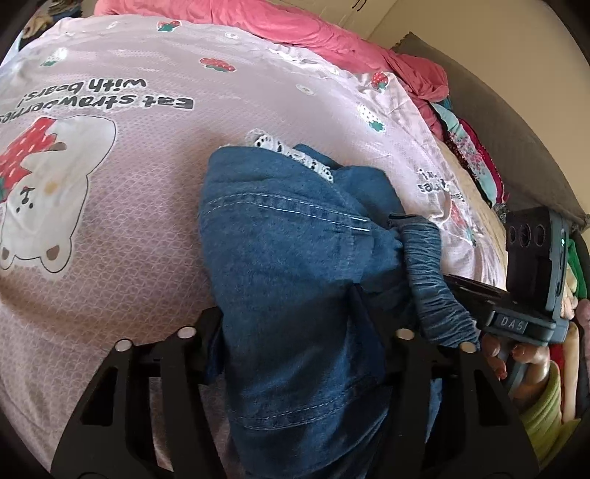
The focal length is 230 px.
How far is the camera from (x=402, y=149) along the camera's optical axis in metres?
0.371

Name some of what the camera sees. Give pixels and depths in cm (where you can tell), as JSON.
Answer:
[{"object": "grey headboard", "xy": [516, 129]}, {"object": "pink quilt", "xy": [295, 33]}, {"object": "folded blue denim pants", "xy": [295, 258], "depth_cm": 9.9}, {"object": "elastic waistband", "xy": [427, 272], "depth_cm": 11.9}, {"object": "pink strawberry bedspread", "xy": [146, 184], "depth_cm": 11.8}]

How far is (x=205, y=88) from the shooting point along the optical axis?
0.202 m

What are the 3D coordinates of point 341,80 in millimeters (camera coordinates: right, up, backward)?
(120, 394, -475)

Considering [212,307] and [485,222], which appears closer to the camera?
[212,307]

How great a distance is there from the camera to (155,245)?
0.337ft

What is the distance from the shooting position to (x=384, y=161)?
31.0 cm

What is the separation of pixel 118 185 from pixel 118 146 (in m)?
0.044

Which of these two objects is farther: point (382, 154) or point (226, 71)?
point (382, 154)

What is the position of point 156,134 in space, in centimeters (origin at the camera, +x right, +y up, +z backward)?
(-10.9, 7.9, -14.2)

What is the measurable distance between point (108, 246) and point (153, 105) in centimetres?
14.6

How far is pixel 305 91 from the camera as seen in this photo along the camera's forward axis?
1.054 feet

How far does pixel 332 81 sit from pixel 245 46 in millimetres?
210

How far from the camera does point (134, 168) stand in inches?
4.66

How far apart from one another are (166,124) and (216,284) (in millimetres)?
147

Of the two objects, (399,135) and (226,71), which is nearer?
(226,71)

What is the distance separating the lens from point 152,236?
0.342ft

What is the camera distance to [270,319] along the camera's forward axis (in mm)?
87
